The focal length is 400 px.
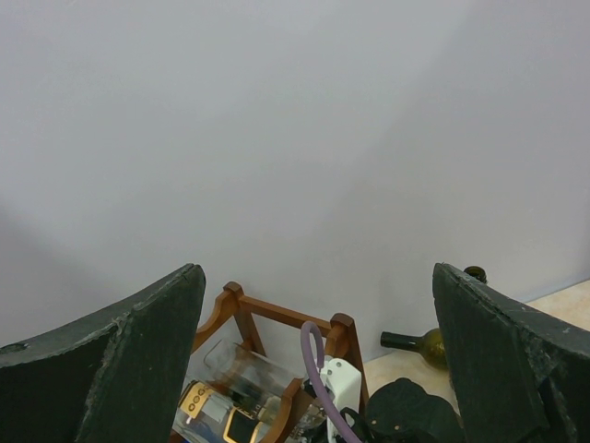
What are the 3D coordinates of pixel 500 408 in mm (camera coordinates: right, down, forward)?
(49, 45, 92)

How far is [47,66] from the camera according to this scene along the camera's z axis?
0.494m

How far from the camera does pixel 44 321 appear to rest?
626 mm

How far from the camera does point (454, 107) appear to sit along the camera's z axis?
62.2 centimetres

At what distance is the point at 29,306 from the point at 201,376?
276 millimetres

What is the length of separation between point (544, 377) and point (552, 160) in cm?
77.3

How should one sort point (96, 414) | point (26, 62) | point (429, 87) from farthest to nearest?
point (429, 87), point (26, 62), point (96, 414)

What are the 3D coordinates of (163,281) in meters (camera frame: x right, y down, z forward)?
(-0.040, 0.019, 0.125)

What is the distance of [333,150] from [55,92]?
37.4cm

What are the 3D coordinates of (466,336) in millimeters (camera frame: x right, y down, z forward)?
(50, 33, 113)

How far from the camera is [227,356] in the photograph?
655 mm

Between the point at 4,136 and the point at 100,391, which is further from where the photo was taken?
the point at 4,136

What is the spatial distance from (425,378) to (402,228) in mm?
280

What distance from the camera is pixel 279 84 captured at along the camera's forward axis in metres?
0.557

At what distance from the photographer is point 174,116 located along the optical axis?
0.547 m

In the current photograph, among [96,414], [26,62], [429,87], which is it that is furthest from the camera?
[429,87]

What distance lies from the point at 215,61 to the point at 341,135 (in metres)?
0.207

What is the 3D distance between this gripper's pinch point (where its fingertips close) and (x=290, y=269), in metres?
0.536

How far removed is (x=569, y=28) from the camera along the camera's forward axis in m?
0.607

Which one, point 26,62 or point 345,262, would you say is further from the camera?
point 345,262

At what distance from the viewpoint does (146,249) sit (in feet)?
2.014

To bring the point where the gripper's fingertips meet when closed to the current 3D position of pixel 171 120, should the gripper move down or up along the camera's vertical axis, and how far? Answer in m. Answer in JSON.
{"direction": "up", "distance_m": 0.156}

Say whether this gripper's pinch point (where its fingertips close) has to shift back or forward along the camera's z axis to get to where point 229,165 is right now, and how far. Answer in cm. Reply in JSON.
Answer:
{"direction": "forward", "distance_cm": 44.0}

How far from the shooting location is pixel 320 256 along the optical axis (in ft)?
2.241

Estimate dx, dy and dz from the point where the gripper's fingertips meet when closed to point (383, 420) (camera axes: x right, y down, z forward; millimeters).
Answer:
(63, 141, 167)

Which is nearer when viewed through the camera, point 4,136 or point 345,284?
point 4,136

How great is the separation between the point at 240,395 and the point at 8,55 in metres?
0.564
